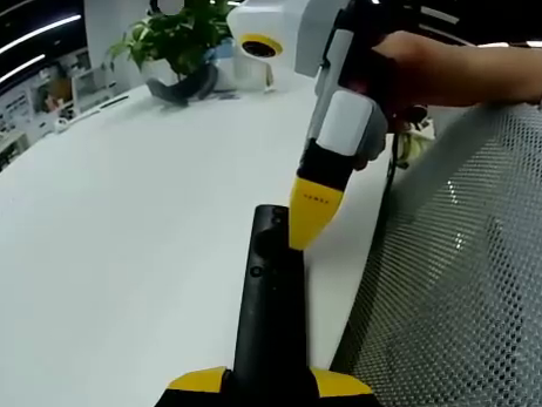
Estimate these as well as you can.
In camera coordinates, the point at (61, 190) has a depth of 0.281 m.
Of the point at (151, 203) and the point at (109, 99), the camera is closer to the point at (151, 203).
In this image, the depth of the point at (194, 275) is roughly 0.165 m.
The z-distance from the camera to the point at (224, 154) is 0.306 m.
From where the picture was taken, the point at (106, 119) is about 0.562 m away.
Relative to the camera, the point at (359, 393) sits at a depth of 0.068 m.
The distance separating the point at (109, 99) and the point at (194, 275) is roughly 2.798 m.
